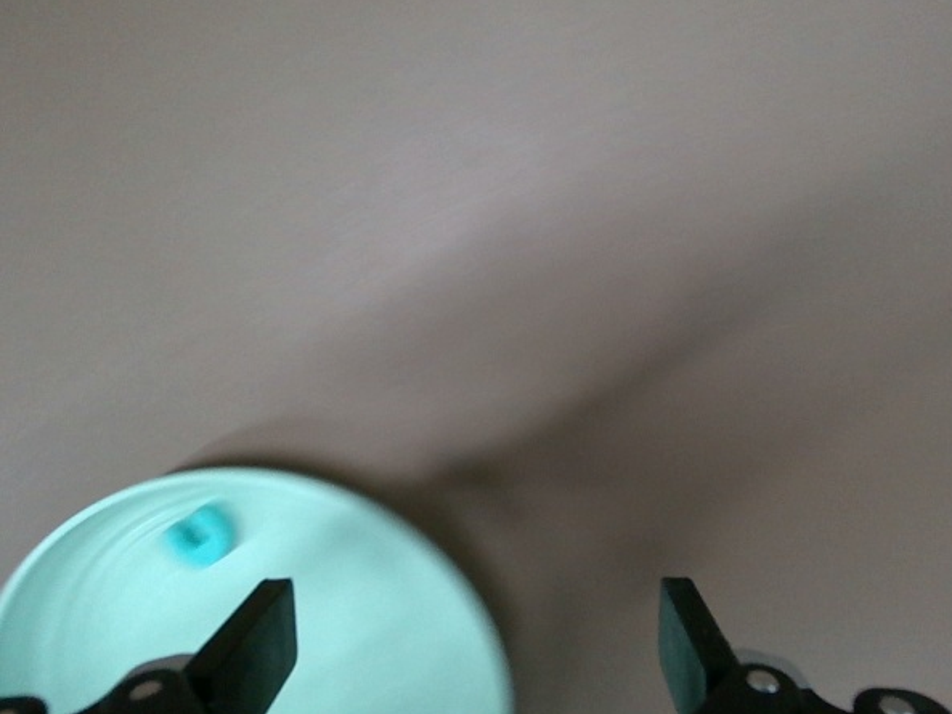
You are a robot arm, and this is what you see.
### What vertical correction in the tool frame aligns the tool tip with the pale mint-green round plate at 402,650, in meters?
down 0.063 m

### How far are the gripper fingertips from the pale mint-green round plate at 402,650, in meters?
0.107 m

